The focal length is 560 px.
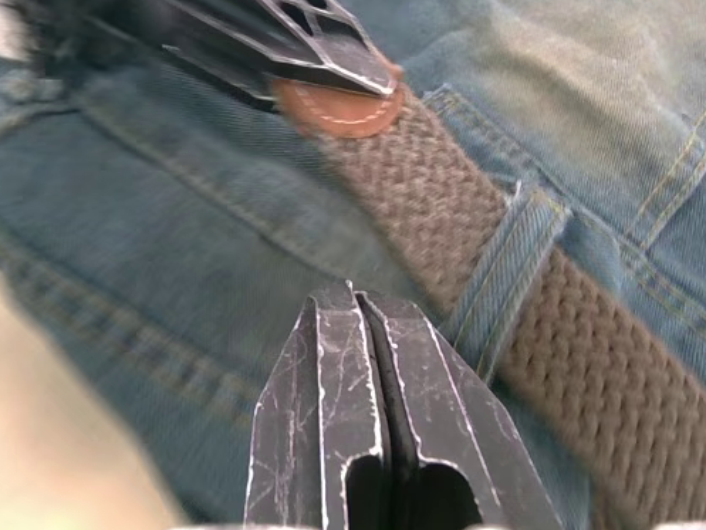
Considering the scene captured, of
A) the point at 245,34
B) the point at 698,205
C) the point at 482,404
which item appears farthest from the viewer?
the point at 698,205

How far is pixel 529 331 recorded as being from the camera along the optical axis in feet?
0.426

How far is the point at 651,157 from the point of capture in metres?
0.205

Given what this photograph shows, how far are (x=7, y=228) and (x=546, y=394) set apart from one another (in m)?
0.143

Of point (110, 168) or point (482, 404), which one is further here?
point (110, 168)

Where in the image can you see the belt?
[604,367]

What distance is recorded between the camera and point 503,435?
0.066m

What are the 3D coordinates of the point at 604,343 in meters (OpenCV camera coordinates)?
(0.056, 0.017, 0.128)

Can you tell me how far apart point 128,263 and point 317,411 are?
10.5 centimetres

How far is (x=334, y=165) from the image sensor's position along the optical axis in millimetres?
128

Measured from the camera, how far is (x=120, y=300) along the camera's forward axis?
14.8cm

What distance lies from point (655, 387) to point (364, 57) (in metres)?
0.098

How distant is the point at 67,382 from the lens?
0.164 m

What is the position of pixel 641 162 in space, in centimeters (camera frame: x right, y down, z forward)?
(10.3, -3.7, 20.4)

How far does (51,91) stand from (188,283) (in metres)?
0.070

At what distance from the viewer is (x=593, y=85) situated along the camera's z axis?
0.705 ft

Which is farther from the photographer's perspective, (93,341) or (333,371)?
(93,341)

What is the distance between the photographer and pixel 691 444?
126 mm
